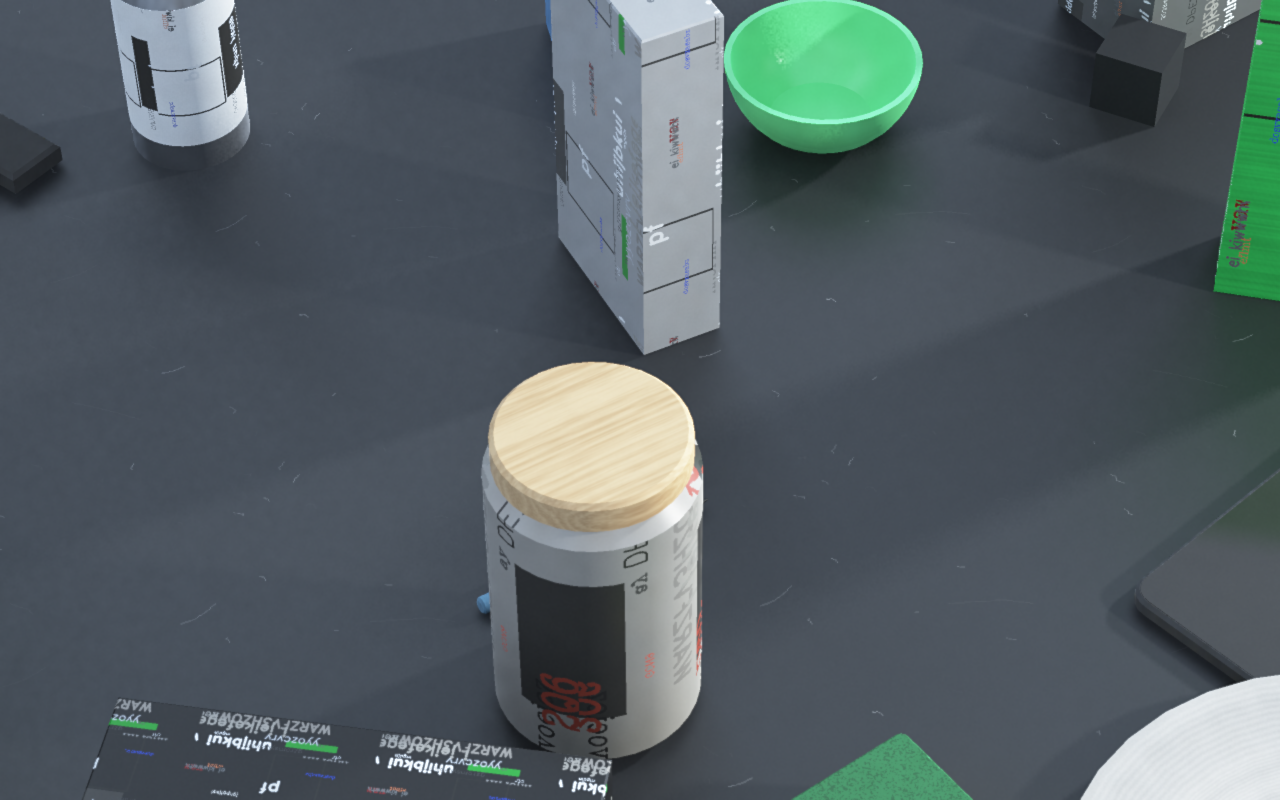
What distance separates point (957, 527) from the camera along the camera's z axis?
129.1 cm

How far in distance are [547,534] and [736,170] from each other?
1.223 feet

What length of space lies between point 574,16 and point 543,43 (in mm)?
217

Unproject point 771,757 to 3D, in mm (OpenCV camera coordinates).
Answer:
(51, 138, 1208)

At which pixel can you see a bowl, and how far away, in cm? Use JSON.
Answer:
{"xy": [822, 73], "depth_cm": 148.5}

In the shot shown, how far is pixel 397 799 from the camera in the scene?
43.30 inches

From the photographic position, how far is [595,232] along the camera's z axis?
1.366 meters

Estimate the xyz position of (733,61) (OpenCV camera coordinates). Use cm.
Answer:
(4.4, -15.8, 145.4)

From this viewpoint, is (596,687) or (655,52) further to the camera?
(655,52)

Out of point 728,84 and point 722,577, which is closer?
point 722,577

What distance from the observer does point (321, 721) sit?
122.2 centimetres

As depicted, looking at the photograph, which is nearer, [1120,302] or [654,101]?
[654,101]

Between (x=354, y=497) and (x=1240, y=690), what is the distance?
0.372 metres

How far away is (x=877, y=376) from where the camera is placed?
53.27 inches

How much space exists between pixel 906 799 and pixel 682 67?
31.2 centimetres

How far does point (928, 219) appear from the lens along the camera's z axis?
1423mm

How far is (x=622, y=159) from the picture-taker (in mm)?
1303

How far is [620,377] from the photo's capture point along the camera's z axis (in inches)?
45.20

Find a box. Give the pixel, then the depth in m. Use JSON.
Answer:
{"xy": [642, 158], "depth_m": 1.281}
